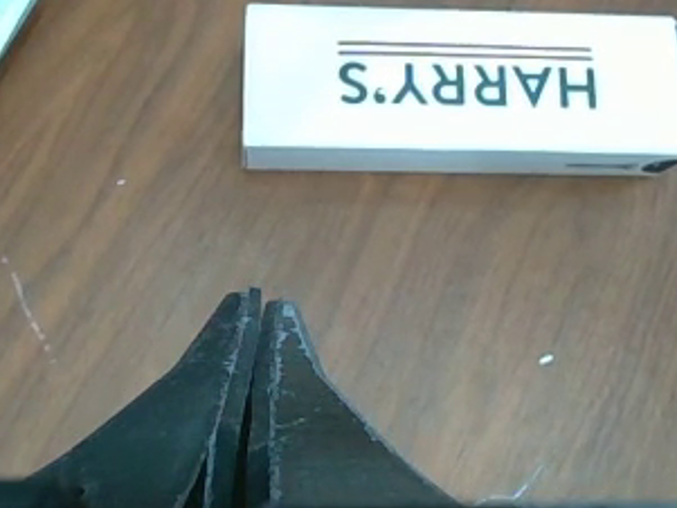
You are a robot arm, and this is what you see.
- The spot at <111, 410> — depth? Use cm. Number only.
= 31.9
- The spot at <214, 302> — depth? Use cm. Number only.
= 33.0
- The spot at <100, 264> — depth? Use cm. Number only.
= 32.9
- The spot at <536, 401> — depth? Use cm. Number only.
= 33.2
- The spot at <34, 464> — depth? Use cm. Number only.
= 31.3
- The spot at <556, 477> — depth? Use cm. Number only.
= 32.7
